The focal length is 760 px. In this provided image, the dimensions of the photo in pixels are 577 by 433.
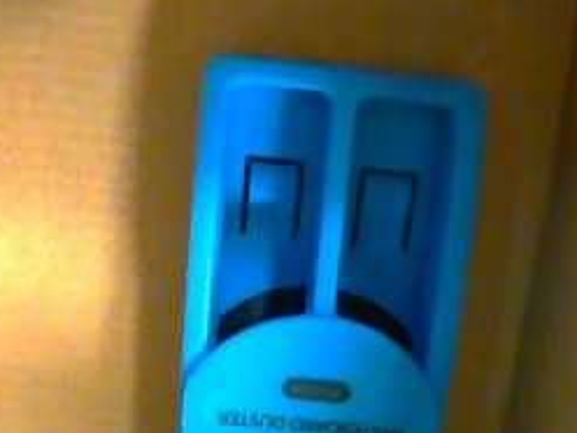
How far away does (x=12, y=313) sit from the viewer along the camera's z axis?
166mm

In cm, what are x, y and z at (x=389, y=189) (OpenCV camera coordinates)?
(1.9, -0.5, 14.1)

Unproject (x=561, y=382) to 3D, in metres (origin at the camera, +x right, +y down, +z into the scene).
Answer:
(0.054, 0.033, 0.146)

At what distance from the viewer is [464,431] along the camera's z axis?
6.74 inches

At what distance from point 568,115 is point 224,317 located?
3.15 inches

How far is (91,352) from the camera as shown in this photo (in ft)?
0.554

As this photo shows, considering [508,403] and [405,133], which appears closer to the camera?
[405,133]

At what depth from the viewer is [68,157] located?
0.158 metres

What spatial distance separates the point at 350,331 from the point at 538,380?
0.049m

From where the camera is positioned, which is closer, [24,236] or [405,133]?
[405,133]

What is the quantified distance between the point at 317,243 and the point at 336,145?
0.059 ft

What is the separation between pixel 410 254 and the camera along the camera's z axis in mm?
143

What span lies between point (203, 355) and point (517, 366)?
0.073m

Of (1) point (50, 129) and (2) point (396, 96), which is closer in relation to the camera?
(2) point (396, 96)

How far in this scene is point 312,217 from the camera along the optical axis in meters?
0.140

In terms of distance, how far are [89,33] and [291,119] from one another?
47mm

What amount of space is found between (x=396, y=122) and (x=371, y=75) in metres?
0.010

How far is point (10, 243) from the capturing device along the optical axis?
0.163 metres

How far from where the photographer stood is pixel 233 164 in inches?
5.44

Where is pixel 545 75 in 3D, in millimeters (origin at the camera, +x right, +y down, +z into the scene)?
(52, -28, 153)

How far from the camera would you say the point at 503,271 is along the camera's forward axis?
16.2cm
